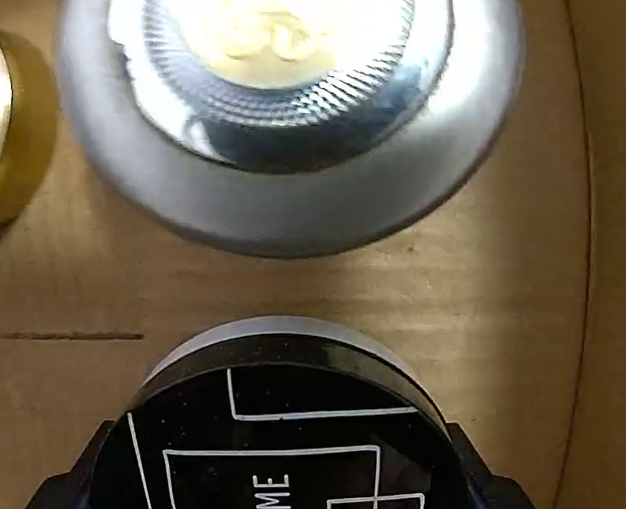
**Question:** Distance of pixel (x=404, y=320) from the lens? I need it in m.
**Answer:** 0.114

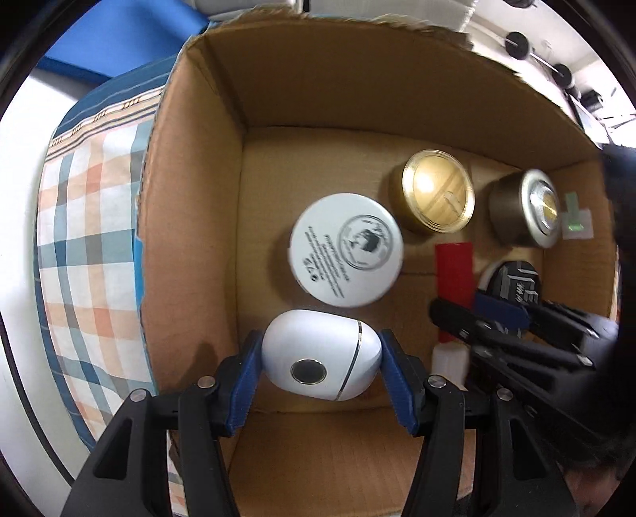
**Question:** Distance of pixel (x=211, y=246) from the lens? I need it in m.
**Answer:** 0.122

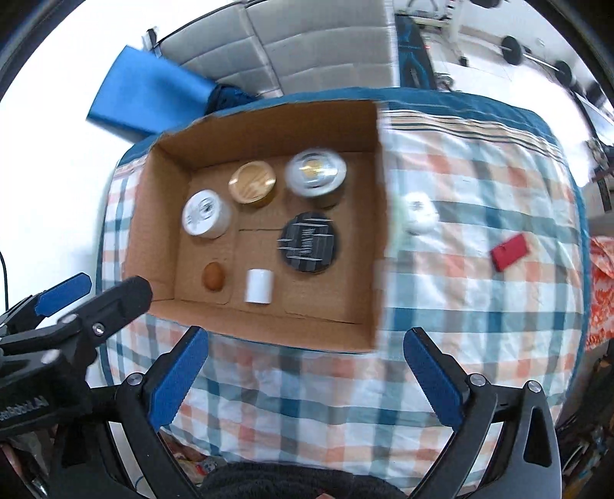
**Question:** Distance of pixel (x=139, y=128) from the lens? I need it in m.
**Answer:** 0.495

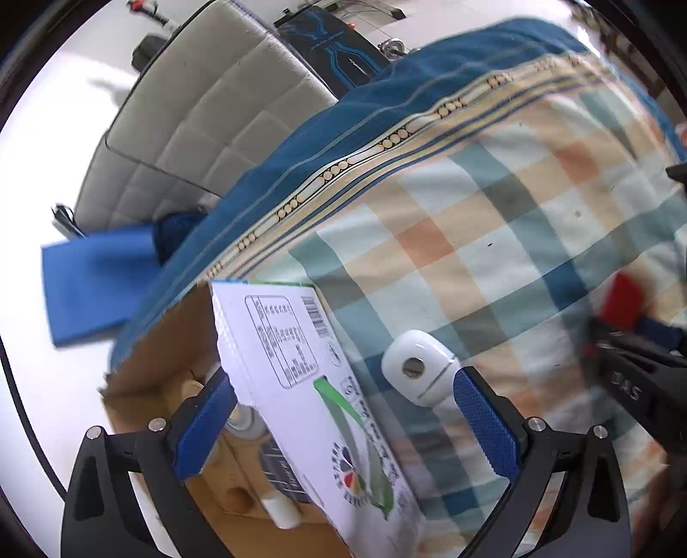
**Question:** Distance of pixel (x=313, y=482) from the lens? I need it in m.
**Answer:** 0.092

